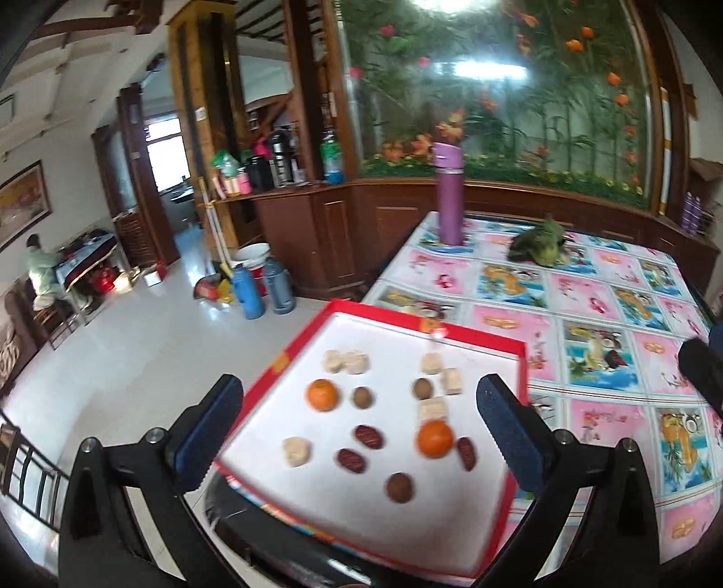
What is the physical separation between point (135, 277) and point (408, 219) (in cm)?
346.8

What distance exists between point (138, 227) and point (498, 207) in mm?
3906

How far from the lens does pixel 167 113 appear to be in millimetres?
3435

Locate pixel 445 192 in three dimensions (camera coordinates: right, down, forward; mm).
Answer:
(181, -218, 526)

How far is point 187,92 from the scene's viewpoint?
1.358m

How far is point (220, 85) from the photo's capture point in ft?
4.592

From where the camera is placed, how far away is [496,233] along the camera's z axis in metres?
0.600

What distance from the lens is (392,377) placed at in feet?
0.964

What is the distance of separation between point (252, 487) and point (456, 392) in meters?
0.218

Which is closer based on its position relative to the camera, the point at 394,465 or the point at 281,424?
the point at 394,465

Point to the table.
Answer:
(601, 317)

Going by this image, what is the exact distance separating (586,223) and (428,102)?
0.997 meters

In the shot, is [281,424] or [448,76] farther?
[448,76]

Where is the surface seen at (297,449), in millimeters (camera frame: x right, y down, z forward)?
(-54, 134, 216)

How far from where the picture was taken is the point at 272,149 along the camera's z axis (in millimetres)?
1575

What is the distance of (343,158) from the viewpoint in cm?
138.3

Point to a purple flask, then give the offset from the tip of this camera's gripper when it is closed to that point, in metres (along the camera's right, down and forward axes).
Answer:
(448,195), offset (0.188, -0.247, 0.394)

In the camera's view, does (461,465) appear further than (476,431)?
No

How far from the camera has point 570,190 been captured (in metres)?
1.012

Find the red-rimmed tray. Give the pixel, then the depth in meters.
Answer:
(289, 358), 0.311 meters
